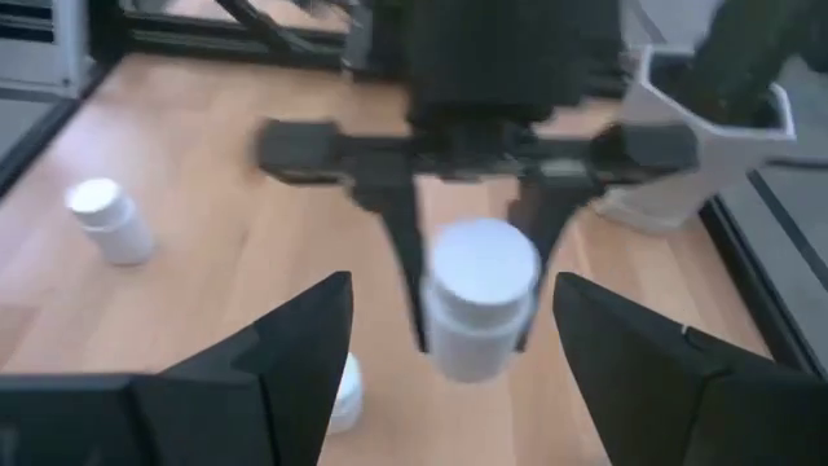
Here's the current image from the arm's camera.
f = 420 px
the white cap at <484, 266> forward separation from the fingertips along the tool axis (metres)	0.036
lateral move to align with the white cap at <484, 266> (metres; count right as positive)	0.014
